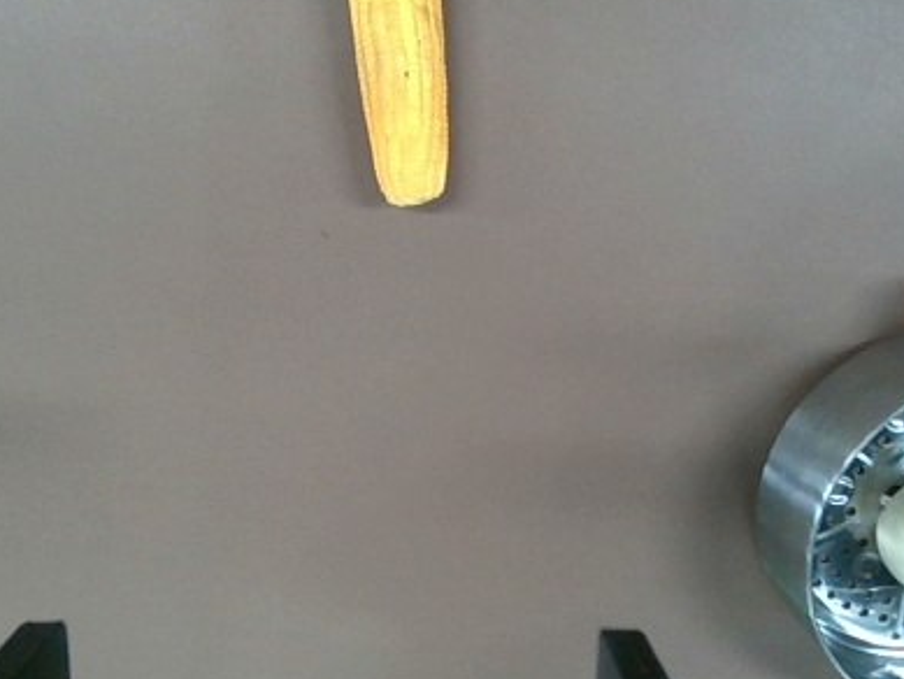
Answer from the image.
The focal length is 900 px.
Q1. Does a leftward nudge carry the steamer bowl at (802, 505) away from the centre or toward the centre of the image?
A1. toward the centre

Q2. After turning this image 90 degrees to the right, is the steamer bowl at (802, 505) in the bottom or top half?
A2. bottom

